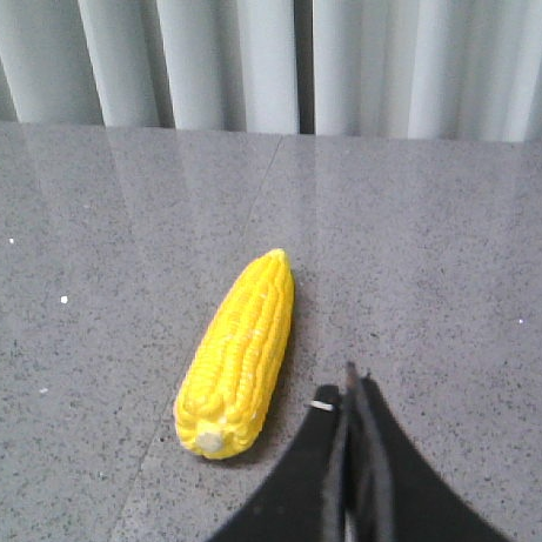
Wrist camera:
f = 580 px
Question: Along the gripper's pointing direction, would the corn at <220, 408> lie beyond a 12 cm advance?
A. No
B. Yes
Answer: B

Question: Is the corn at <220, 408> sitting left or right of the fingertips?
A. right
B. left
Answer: B

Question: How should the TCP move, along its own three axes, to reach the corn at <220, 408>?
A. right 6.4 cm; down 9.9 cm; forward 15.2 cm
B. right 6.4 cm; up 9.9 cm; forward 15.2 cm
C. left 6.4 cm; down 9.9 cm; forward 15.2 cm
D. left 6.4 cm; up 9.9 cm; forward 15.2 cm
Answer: C

